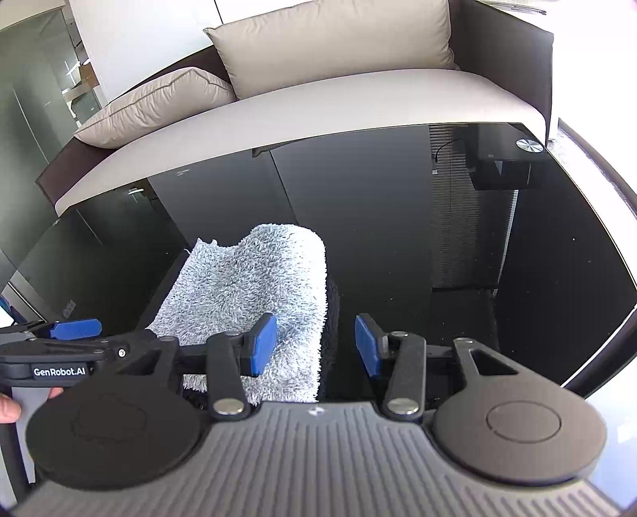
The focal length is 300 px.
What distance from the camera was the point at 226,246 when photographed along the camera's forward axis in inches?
11.38

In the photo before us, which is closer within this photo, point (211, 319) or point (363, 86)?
point (211, 319)

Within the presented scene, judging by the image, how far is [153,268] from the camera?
30.2cm

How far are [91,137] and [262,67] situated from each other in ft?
3.472

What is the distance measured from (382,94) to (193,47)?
1.204 metres

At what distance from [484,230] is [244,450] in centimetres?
23.4

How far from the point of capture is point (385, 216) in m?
0.257

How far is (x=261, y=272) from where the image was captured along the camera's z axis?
18.4cm

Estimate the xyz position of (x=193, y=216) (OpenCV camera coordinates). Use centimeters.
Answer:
(-16.0, -4.7, 35.6)

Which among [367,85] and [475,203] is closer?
[475,203]

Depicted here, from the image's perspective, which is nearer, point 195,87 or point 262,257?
point 262,257

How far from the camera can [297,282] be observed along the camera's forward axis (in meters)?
0.172

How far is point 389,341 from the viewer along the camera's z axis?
3.84 inches

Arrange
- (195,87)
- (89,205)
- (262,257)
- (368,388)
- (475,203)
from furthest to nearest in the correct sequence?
(195,87), (89,205), (475,203), (262,257), (368,388)

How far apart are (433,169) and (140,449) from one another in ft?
1.064

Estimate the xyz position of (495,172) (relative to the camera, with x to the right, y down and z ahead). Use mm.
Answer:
(187, -86, 263)

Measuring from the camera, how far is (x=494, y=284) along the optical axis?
7.01 inches

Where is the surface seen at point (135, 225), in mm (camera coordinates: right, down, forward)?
(-289, -44, 405)

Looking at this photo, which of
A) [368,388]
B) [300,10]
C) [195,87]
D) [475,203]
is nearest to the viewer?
[368,388]

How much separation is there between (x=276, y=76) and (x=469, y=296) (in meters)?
1.114

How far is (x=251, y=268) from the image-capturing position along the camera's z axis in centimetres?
19.0

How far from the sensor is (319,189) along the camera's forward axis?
0.318 m

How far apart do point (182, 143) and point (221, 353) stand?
2.793ft
